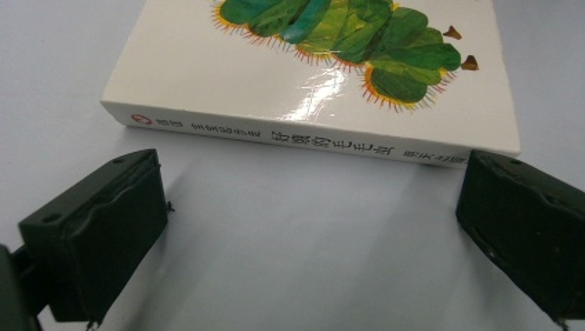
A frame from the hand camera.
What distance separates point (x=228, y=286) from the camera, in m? 0.087
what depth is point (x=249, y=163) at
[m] 0.102
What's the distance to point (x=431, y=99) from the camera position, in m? 0.093
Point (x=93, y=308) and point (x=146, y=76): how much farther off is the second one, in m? 0.037
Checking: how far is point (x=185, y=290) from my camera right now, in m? 0.087
